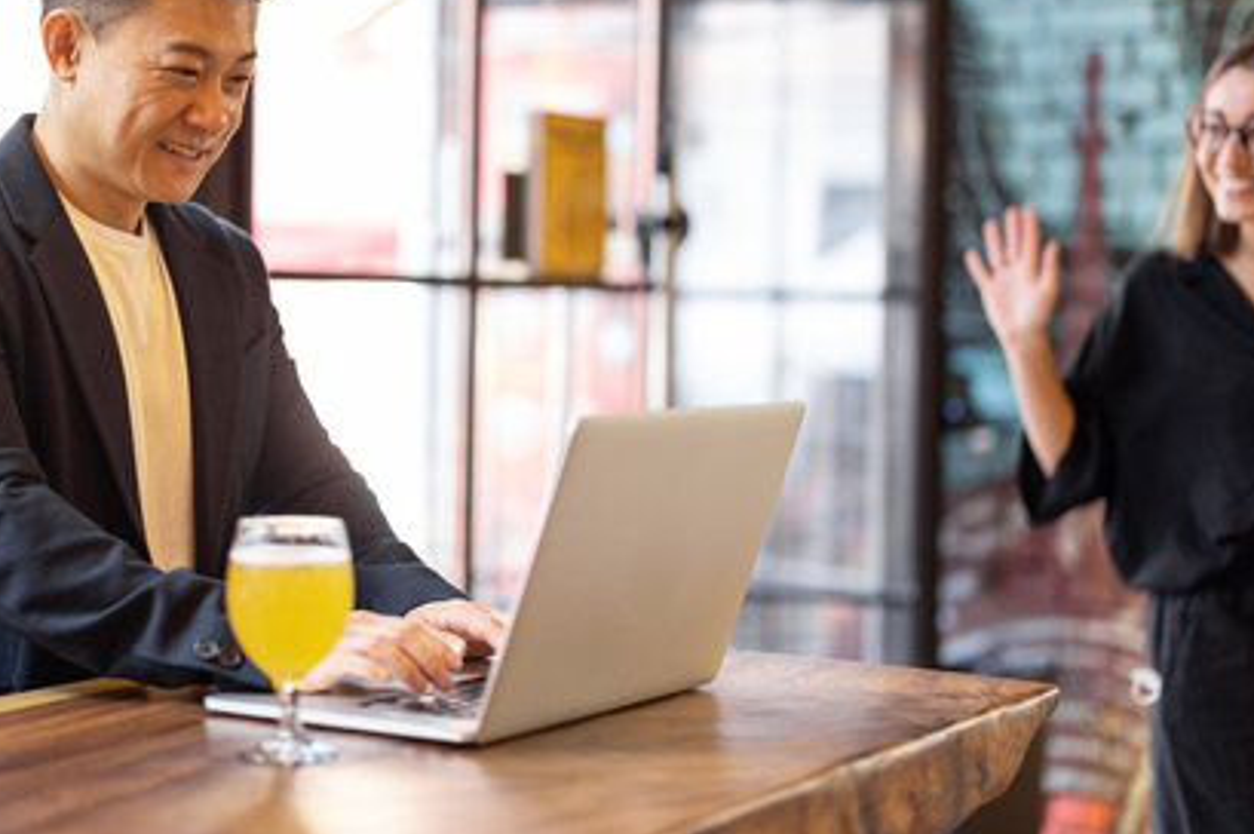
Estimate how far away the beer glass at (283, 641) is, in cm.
156.6
